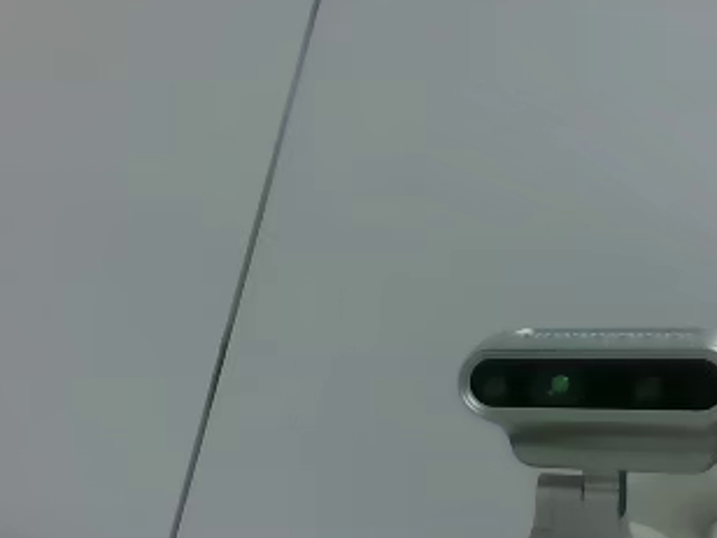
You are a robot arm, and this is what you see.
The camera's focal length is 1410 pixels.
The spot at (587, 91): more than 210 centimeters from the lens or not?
No
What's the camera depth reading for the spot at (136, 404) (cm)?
The depth of the spot at (136, 404) is 94.2 centimeters.
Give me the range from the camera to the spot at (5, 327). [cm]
The depth of the spot at (5, 327) is 96.5 centimeters.
